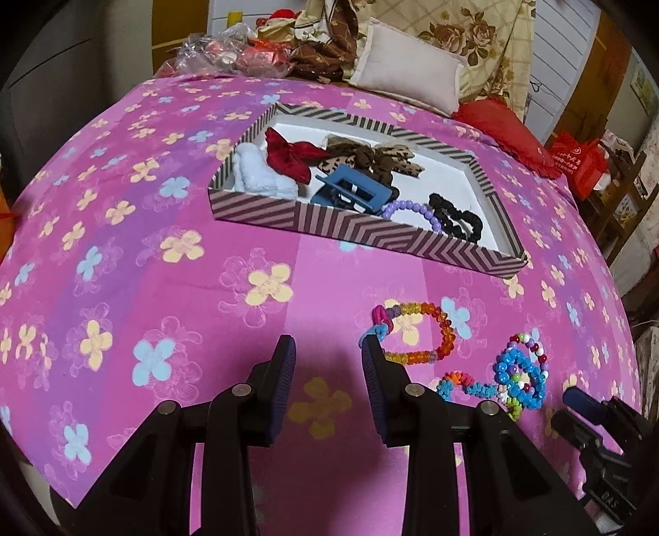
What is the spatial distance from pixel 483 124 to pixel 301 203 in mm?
779

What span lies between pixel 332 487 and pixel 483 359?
161 mm

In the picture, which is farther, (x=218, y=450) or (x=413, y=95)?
(x=413, y=95)

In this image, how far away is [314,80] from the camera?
26.09 inches

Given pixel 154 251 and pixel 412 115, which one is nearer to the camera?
pixel 154 251

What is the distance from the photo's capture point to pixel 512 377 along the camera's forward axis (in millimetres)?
173

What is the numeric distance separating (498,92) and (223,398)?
4.037ft

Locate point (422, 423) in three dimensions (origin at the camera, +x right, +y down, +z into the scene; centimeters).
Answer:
(2.7, 4.3, 6.2)

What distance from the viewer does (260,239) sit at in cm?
21.3

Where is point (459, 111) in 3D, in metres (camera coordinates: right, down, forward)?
(0.463, -0.590, 0.673)

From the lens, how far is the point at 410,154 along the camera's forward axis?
0.297 m

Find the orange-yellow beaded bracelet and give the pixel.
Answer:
[416, 331]

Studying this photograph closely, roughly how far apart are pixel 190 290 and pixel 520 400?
0.293 meters

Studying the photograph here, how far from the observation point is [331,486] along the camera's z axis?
0.119 meters

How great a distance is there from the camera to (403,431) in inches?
2.57

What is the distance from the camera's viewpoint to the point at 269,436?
0.215 ft

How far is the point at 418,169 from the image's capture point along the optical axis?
299 mm

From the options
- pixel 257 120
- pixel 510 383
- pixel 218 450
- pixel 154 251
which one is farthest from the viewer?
pixel 257 120
